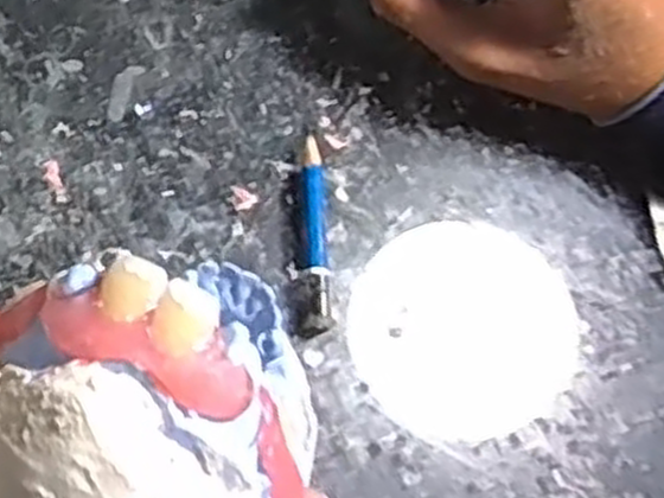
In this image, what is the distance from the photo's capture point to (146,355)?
154 mm

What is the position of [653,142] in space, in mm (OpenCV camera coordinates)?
(100, -38, 361)

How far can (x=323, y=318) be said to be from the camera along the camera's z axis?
30.9cm

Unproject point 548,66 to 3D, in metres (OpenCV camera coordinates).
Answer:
(0.062, -0.058, 0.320)

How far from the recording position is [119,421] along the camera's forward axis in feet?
0.49

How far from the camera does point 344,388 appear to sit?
1.023 feet

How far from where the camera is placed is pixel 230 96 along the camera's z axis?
0.33m

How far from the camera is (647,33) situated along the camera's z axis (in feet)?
1.02

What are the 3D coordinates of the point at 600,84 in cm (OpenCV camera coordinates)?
(7.7, -5.2, 32.3)

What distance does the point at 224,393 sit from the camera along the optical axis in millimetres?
158

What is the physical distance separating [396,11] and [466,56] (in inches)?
1.02

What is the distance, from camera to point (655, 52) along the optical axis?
315 millimetres

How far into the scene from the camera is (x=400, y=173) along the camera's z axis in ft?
1.12
